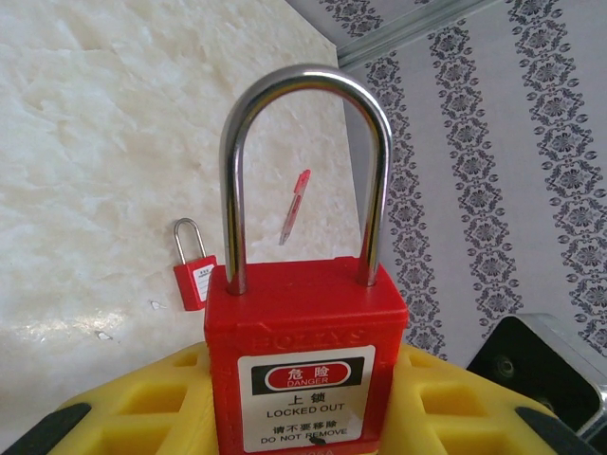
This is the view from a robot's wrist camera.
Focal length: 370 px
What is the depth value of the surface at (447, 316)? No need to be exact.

Somewhere near 66cm.

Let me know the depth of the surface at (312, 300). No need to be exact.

About 7cm from the camera.

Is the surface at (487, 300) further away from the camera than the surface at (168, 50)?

Yes.

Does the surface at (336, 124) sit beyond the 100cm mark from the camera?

No.

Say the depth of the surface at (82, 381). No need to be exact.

Depth: 27cm.

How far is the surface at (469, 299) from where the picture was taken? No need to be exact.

It's 64cm away.

